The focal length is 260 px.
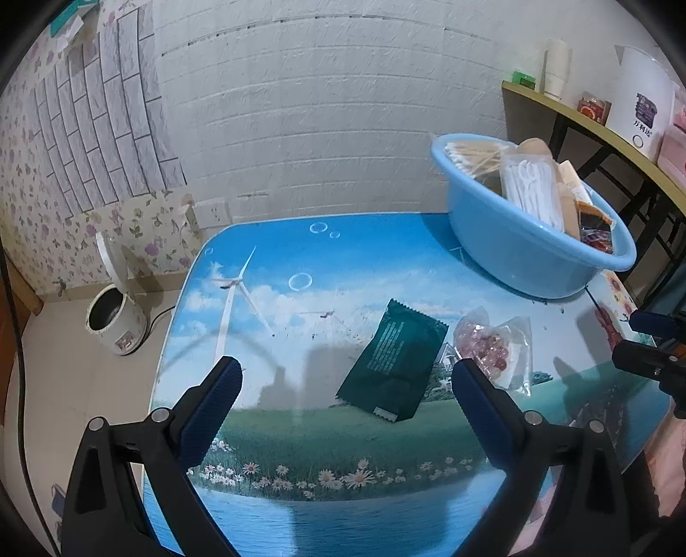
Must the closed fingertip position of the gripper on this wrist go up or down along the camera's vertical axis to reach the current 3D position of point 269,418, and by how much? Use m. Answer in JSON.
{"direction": "down", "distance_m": 0.053}

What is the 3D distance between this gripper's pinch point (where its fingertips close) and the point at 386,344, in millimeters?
59

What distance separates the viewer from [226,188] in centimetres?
65.9

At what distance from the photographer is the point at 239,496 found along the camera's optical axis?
11.5cm

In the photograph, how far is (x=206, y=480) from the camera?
0.12 metres

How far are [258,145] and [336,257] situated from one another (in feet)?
1.68

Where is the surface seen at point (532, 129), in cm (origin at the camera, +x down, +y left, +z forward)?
(-48.5, -58.1, 55.1)

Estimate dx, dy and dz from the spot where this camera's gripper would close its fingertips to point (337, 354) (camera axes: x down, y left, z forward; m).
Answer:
(0.015, 0.006, 0.057)

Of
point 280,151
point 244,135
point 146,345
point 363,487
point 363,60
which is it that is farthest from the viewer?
point 146,345

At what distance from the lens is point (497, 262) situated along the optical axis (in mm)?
209

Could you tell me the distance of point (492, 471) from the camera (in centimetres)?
12.1

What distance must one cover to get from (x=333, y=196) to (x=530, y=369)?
2.214ft

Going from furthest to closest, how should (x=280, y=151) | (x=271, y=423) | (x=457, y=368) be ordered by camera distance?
(x=280, y=151) → (x=271, y=423) → (x=457, y=368)

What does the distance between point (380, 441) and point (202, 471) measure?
0.397 ft

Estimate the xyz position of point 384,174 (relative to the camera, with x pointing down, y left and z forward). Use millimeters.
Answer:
(-312, -110, 685)

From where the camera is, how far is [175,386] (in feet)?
0.54

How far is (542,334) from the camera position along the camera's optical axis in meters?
0.19

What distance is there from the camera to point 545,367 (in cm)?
16.8

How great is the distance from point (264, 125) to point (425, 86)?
1.344 ft

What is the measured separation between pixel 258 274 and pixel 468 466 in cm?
23.6

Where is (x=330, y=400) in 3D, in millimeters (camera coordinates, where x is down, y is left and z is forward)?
(76, 10, 163)

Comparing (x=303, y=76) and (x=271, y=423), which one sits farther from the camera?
(x=303, y=76)

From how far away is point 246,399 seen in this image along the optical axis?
16.2cm

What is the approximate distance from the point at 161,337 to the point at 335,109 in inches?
36.92

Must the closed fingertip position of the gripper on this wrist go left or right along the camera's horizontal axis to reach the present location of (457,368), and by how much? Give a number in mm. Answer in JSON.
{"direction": "right", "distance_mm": 49}

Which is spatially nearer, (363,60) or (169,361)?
(169,361)

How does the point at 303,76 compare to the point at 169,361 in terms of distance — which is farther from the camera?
the point at 303,76
